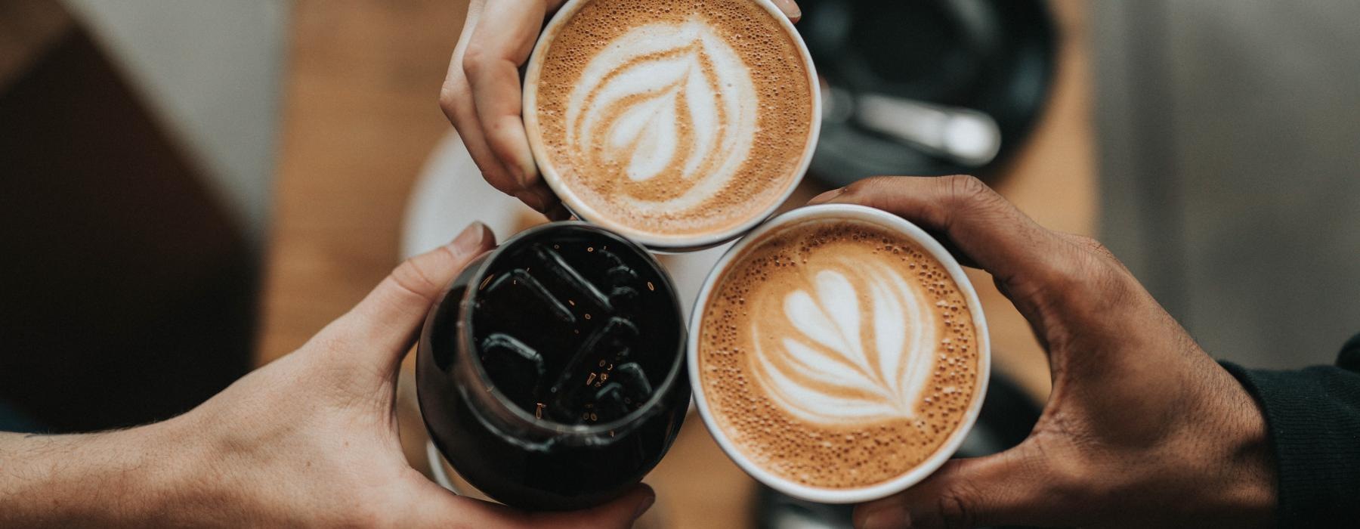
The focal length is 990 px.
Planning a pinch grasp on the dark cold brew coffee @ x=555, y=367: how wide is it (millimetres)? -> 80
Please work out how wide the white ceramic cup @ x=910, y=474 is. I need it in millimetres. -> 95
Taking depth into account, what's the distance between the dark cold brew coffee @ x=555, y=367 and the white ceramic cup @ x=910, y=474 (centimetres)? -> 11.5
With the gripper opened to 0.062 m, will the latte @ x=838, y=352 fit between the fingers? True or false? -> False.
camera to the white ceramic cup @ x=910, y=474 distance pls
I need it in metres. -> 0.306
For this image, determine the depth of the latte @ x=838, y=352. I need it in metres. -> 0.321
